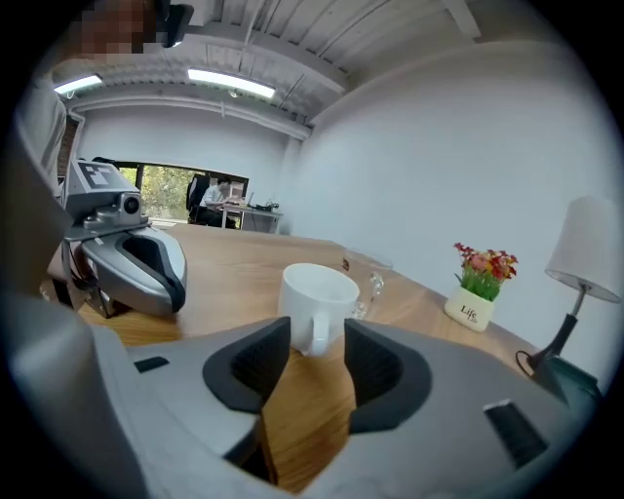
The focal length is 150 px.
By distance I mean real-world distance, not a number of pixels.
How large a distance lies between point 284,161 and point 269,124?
816 millimetres

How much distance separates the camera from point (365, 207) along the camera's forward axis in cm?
131.1

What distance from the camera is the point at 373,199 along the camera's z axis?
1232mm

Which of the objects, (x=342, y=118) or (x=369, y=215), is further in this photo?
(x=342, y=118)

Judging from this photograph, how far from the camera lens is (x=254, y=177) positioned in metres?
2.811

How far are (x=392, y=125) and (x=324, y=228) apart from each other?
1.335 metres

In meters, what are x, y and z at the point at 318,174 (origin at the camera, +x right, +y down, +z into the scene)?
(0.082, -1.061, 2.030)

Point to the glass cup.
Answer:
(369, 278)

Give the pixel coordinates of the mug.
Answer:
[314,292]

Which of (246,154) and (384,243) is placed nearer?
(384,243)

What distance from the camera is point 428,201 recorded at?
83.1cm

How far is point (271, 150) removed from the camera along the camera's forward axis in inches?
107.40

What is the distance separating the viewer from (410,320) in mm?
235

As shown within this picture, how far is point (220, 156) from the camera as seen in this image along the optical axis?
235.8cm

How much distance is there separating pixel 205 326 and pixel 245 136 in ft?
11.414

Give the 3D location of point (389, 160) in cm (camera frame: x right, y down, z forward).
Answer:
(66.6, -75.4, 108.2)

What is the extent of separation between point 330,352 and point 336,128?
2411mm

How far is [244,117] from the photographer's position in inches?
78.88
